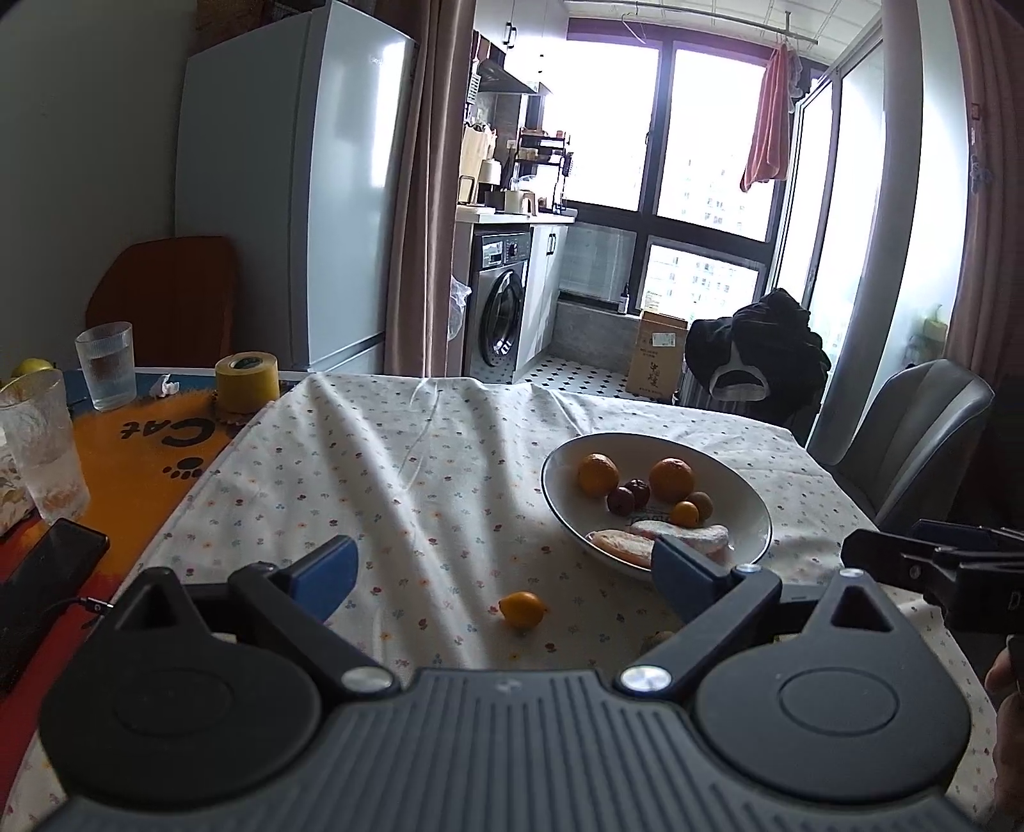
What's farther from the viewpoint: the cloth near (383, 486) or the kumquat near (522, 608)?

cloth

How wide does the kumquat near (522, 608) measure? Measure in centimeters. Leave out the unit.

2.8

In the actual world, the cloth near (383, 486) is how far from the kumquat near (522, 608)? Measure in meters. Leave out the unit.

0.169

